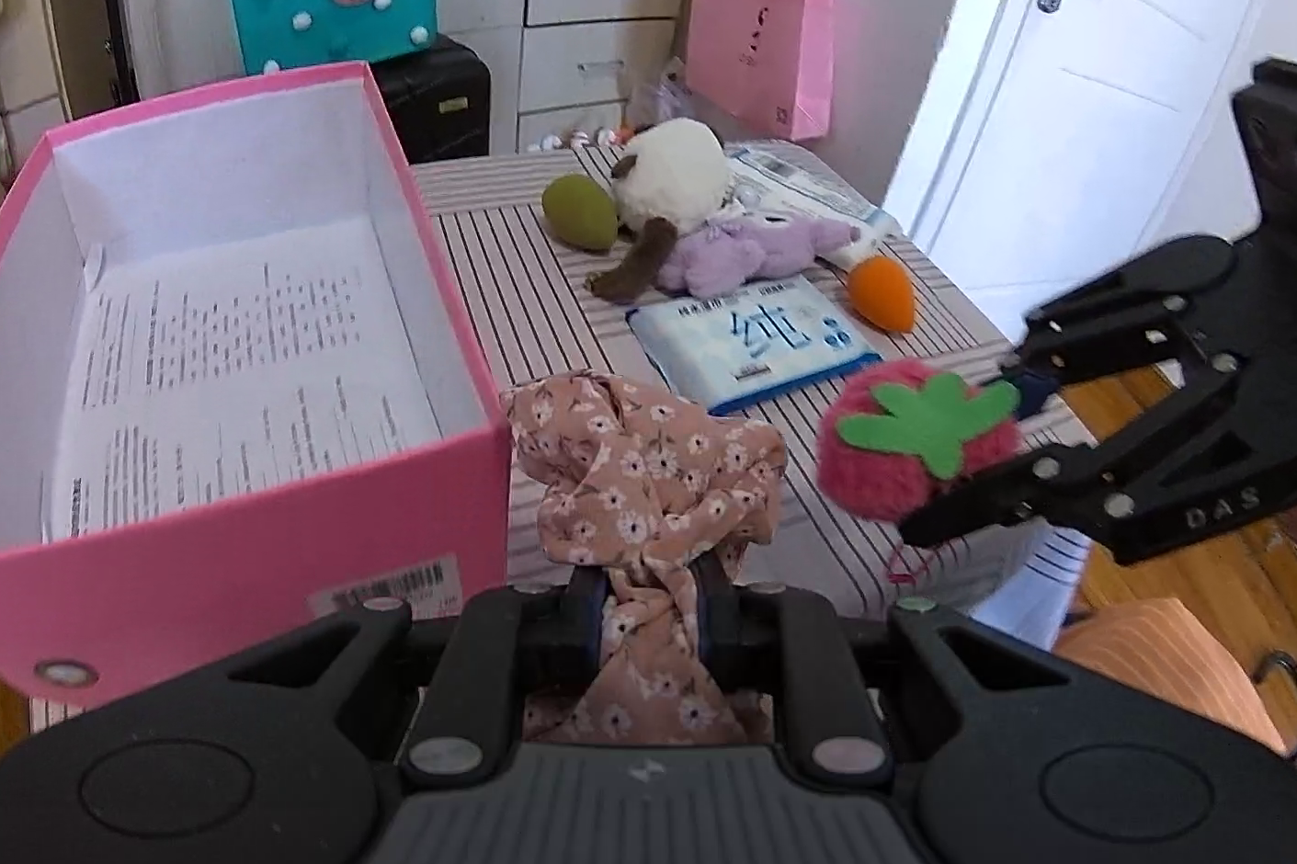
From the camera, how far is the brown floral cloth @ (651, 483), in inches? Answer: ~5.6 in
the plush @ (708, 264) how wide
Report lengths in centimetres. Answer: ~4.0 cm
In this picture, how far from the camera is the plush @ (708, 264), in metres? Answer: ~0.379 m
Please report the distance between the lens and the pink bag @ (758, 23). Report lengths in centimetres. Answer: ~99.6 cm
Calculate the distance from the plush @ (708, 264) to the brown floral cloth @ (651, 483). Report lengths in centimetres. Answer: ~25.6 cm
